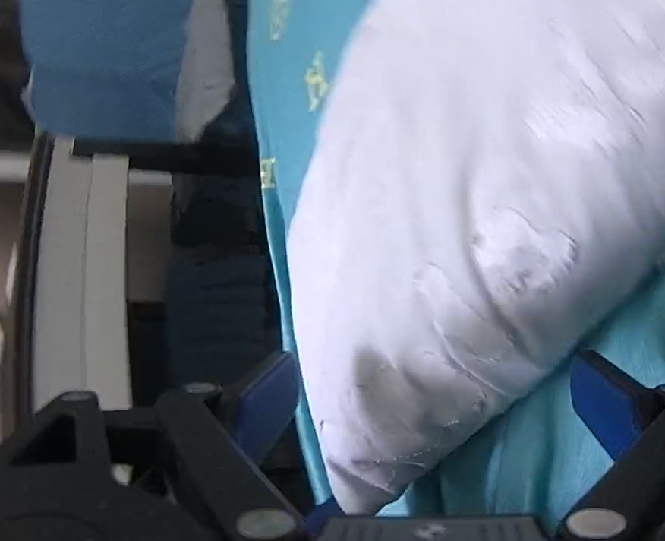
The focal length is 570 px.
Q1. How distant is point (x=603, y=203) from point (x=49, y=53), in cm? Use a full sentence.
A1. The distance separating point (x=49, y=53) and point (x=603, y=203) is roughly 159.9 cm.

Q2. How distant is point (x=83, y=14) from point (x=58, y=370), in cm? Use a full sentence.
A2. The distance separating point (x=58, y=370) and point (x=83, y=14) is roughly 92.0 cm.

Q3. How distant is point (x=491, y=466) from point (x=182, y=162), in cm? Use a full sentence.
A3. The distance separating point (x=182, y=162) and point (x=491, y=466) is roughly 97.4 cm.

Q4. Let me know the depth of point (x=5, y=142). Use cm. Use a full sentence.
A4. The distance between the lens and point (x=5, y=142) is 196.2 cm.

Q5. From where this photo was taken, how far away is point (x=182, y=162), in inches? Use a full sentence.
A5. The depth of point (x=182, y=162) is 43.2 in.

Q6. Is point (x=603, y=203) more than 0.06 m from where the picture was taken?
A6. Yes

